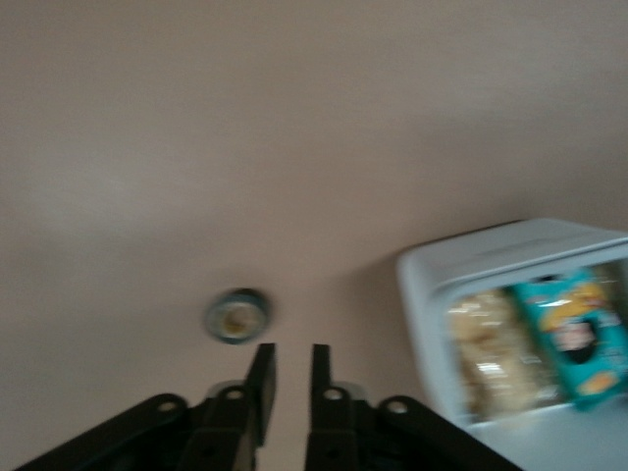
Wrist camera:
- What distance is the table at 235,177 from the camera at?
A. 0.230 meters
B. 0.111 meters
C. 0.160 meters
D. 0.331 meters
- D
- What depth would a depth sensor at the camera report for the point at 536,39?
A. 0.307 meters
B. 1.011 meters
C. 0.558 meters
- A
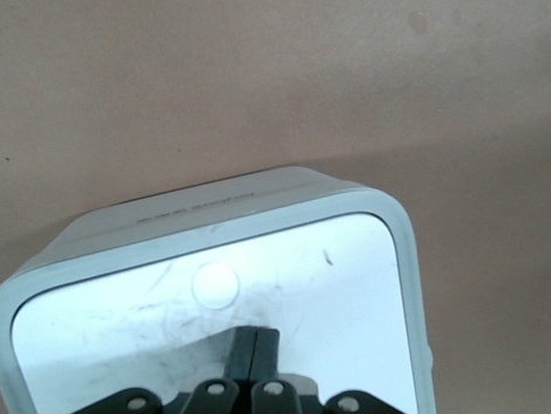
- What distance is the bin at 398,271 from the camera at?
A. 0.302 meters
B. 0.086 meters
C. 0.046 meters
D. 0.161 meters
- D
- What depth would a depth sensor at the camera report for the point at 427,202?
A. 1.146 meters
B. 0.294 meters
C. 0.463 meters
D. 0.728 meters
- B
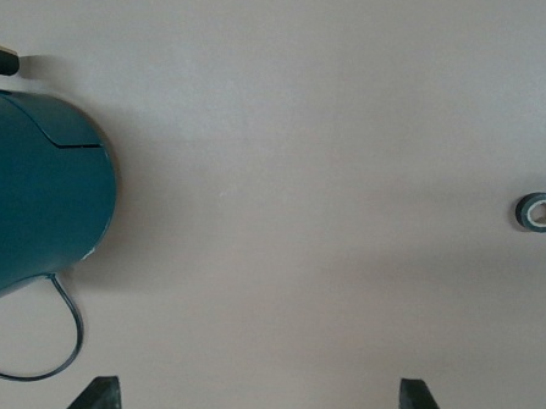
- What distance is the point at 419,216 from the camera at?
A. 0.228 meters
B. 0.591 meters
C. 0.953 meters
D. 0.367 meters
- B
- What depth would a depth sensor at the camera report for the black tape roll at 541,211?
A. 0.852 meters
B. 0.575 meters
C. 0.387 meters
D. 1.264 meters
- B
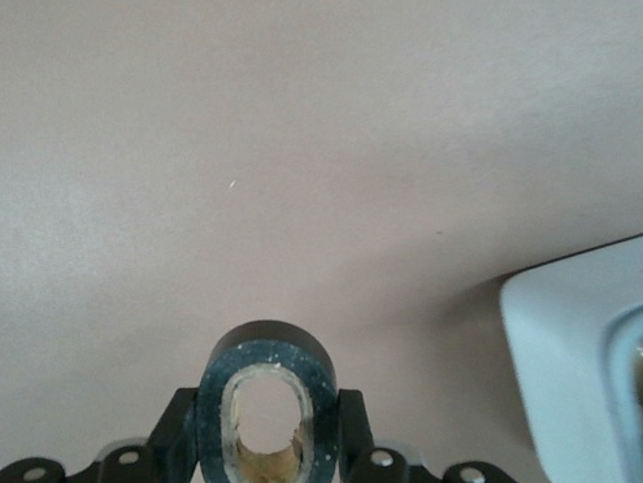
- What distance is the black tape roll at 269,418 from the camera at?
A. 0.223 meters
B. 0.318 meters
- B
- What depth would a depth sensor at the camera report for the bin at 587,347?
A. 0.353 meters
B. 0.077 meters
C. 0.128 meters
D. 0.212 meters
- D
